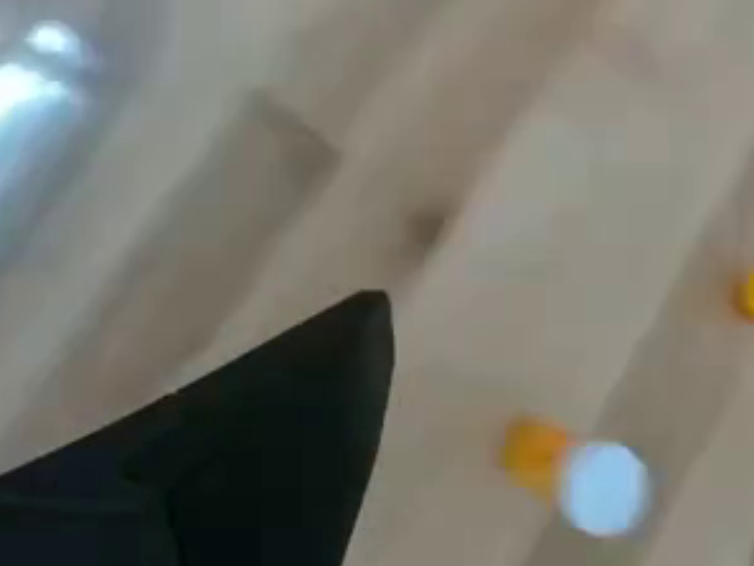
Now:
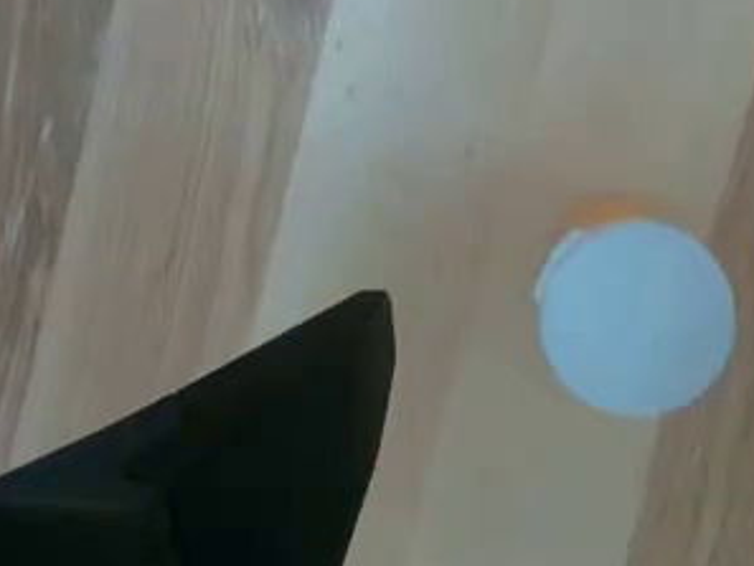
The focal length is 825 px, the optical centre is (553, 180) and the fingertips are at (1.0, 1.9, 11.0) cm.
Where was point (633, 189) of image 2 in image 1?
[546, 418]
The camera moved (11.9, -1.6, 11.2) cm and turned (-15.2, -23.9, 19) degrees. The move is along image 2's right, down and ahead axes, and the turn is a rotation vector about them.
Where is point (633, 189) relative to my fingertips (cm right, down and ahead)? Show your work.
In image 1: (546, 418)
Lens distortion: small
Corrected for the turn = (546, 418) rotated by (15.2, 23.9, -19) degrees = (948, 135)
Parallax in x = 948 − 633 = 315 px
Pixels from centre = 948 − 553 = 395 px
Depth = (focal length × move right − pixels from centre × move ahead) / parallax = (825 × 11.9 − 395 × 11.2) / 315 = (9817.5 − 4424) / 315 = 5393.5 / 315 = 17.1 cm
Right of the camera = (x − centre x) × depth / focal length = (633 − 553) × 17.1 / 825 = 1.7 cm
Down from the camera = (y − centre y) × depth / focal length = (189 − 180) × 17.1 / 825 = 0.2 cm
From the fingertips = (right, down, depth) − fingertips = (1.7, 0.2, 17.1) − (1.0, 1.9, 11.0) = (0.7, -1.7, 6.1) cm
Between the fingers? no
